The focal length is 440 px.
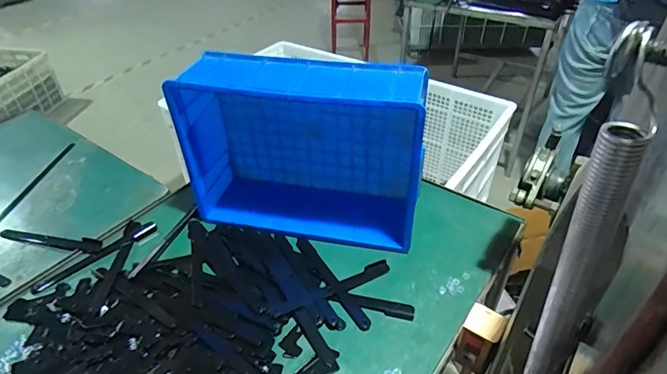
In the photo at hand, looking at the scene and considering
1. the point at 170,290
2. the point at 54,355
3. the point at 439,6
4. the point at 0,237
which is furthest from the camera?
the point at 439,6

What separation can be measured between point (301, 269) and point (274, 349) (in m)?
0.142

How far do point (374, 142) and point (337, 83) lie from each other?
0.517ft

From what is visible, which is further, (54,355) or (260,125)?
(260,125)

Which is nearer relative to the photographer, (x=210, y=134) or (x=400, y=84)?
(x=400, y=84)

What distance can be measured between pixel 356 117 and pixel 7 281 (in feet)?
2.077

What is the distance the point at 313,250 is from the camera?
764 millimetres

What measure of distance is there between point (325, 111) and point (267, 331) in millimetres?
365

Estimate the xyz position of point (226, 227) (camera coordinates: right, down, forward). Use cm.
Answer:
(-19.5, 7.4, 79.4)

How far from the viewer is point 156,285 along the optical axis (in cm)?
70.6

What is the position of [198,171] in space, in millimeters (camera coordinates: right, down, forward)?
(-233, -27, 754)

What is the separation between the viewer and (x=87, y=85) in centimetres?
234.8

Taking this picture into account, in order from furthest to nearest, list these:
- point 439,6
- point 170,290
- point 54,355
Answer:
point 439,6 → point 170,290 → point 54,355

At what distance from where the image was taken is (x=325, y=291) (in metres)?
0.699

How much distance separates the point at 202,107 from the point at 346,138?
25.1 cm

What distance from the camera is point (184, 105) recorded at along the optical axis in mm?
689

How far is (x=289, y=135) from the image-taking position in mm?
817

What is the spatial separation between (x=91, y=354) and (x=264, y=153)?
43.1cm

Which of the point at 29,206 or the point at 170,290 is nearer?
the point at 170,290

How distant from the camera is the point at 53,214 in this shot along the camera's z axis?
84.0 centimetres

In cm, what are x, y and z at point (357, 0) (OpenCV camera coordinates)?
(13.6, -104.2, 243.6)

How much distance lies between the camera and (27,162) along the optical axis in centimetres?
91.9

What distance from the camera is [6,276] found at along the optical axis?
0.715 meters
